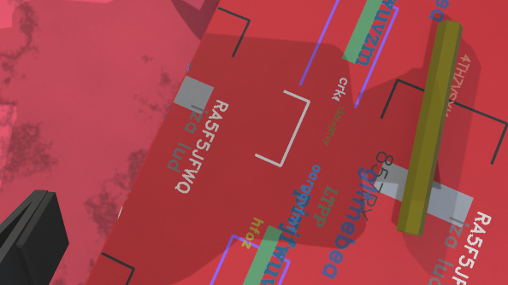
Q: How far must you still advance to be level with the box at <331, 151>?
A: About 0.065 metres, forward only.
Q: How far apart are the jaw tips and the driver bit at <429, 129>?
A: The gap is 0.077 metres.
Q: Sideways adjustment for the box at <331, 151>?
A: Maybe 0.009 metres right.
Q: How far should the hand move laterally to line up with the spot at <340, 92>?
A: Around 0.012 metres right.
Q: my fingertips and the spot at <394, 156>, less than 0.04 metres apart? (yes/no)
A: no
